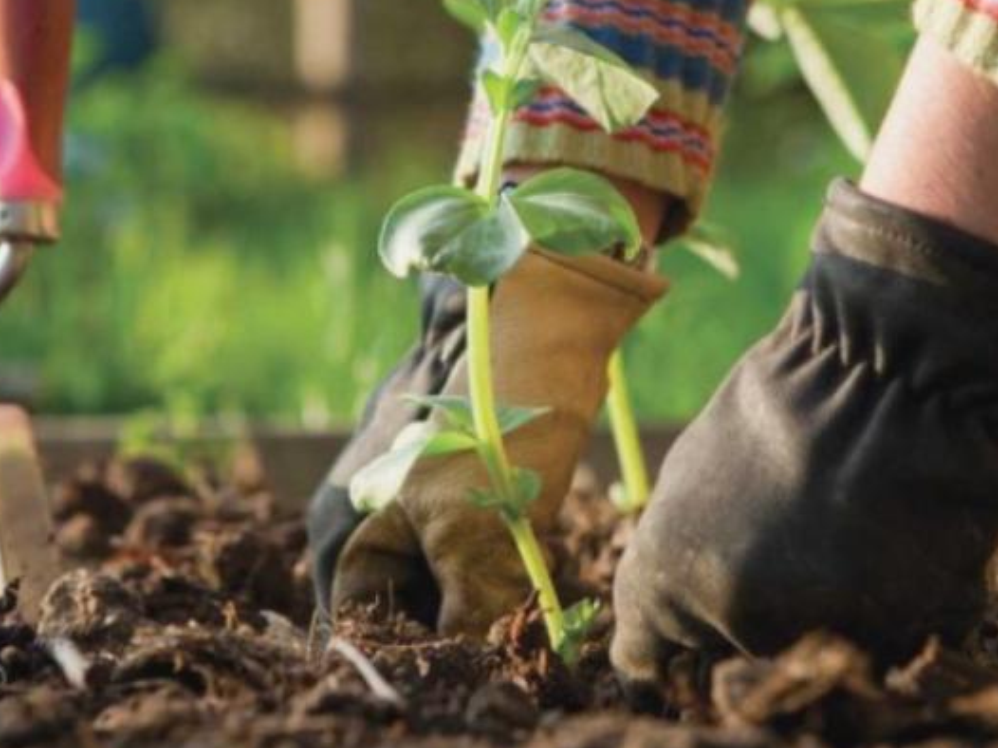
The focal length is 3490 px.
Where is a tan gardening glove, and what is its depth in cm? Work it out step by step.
Pixel: (437, 492)
Opposite edges: (406, 610), (611, 261)
Apparent size = √((611 - 406)² + (610 - 261)²) = 405 px
Actual size ≈ 12.7 cm
Depth = focal length × actual size / apparent size = 3490 × 12.7 / 405 = 109.4 cm
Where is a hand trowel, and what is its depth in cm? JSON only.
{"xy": [0, 154], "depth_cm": 115.8}
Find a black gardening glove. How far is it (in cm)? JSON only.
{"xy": [856, 450], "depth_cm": 95.0}
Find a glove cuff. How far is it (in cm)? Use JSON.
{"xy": [949, 300], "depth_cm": 94.3}
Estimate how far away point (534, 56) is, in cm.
101.0
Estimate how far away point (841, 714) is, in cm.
91.2
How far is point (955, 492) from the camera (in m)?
0.955
